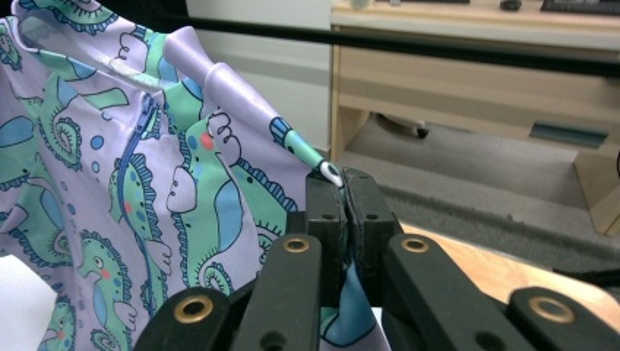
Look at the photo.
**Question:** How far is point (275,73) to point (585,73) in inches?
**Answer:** 44.2 inches

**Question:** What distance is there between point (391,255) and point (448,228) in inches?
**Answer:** 52.4 inches

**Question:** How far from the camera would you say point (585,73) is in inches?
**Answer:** 29.4 inches

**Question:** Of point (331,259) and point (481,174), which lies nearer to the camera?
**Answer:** point (331,259)

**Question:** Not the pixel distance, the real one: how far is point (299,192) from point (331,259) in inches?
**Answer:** 1.8 inches

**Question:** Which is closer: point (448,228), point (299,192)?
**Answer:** point (299,192)

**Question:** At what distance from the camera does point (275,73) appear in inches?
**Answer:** 58.6 inches

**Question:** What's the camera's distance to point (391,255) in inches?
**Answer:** 2.7 inches

